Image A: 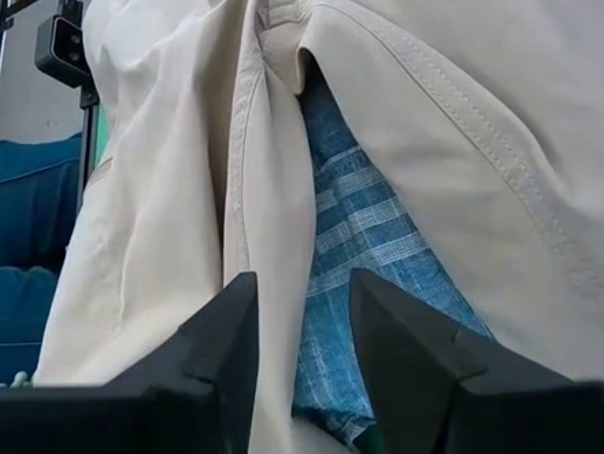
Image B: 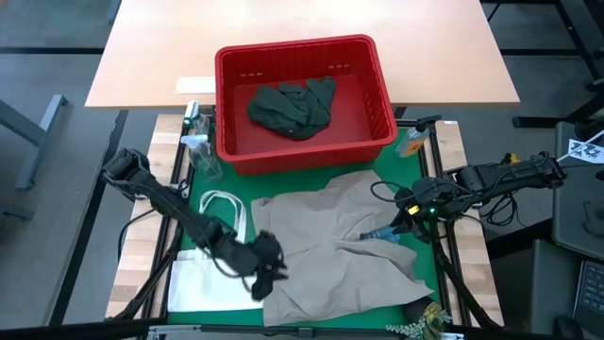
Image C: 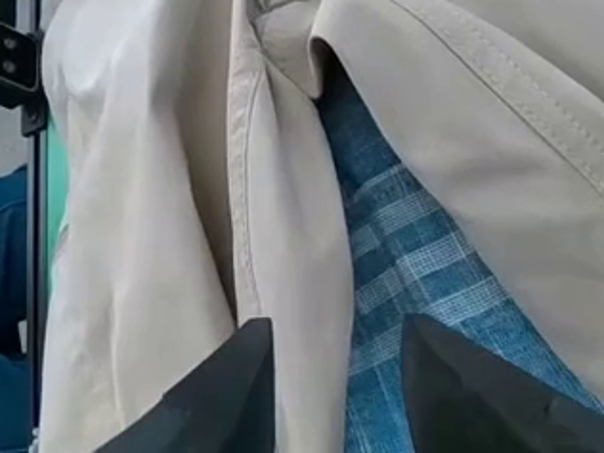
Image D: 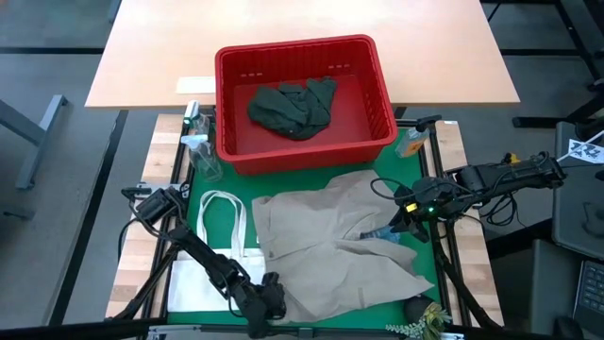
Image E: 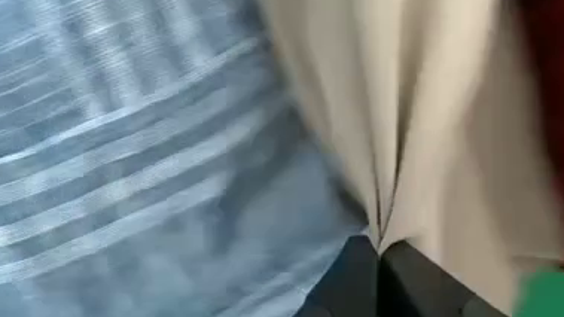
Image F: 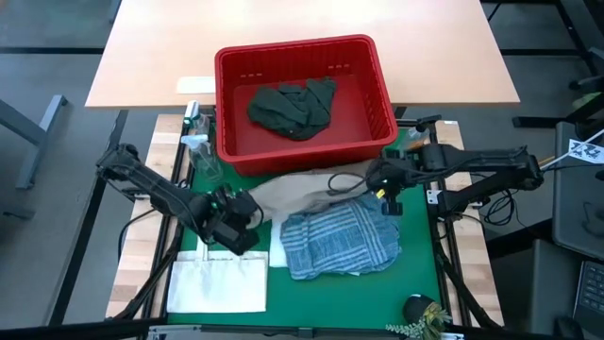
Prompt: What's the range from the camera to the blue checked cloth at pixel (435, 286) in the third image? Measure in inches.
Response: 7.5 inches.

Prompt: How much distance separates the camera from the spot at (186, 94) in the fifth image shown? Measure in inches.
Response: 8.7 inches.

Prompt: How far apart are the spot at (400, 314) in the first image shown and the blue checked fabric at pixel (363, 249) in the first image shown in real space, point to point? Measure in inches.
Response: 4.4 inches.

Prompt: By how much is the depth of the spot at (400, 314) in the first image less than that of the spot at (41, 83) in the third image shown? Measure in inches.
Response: 13.1 inches.

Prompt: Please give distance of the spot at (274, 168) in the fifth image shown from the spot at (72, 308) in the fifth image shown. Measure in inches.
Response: 4.5 inches.

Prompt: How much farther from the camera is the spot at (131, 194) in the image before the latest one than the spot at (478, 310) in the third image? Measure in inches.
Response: 1.4 inches.

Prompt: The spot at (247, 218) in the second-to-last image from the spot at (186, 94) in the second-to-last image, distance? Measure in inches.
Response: 2.6 inches.

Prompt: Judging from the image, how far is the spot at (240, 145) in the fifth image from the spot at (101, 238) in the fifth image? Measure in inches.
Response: 3.0 inches.

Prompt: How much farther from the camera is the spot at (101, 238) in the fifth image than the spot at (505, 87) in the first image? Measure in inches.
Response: 2.2 inches.

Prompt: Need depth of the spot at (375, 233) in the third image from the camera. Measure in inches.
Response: 8.1 inches.

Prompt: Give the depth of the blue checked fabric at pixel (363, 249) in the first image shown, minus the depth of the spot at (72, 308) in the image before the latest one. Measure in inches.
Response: -1.2 inches.

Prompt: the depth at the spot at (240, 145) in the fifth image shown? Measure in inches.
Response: 9.0 inches.

